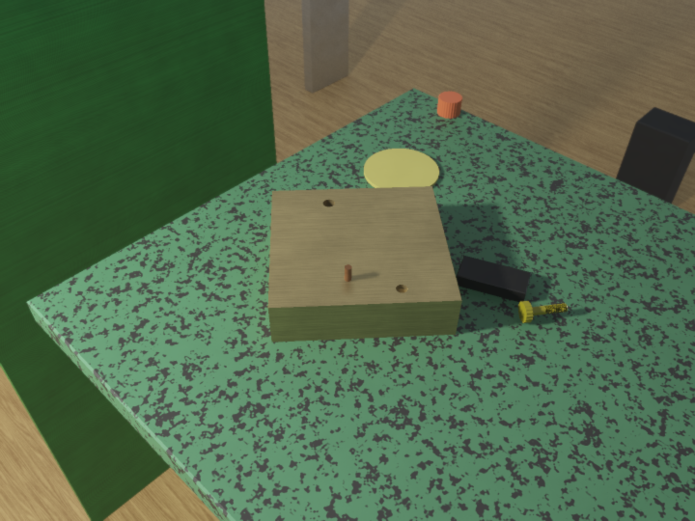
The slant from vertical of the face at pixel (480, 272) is 90 deg.
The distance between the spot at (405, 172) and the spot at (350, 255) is 19.6 centimeters.
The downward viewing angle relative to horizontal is 43 deg.
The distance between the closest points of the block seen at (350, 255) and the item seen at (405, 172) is 4.3 centimeters.
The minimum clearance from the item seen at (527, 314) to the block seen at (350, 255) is 6.0 centimeters.
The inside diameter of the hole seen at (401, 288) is 1.0 centimeters.
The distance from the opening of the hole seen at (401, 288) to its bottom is 0.5 centimeters.
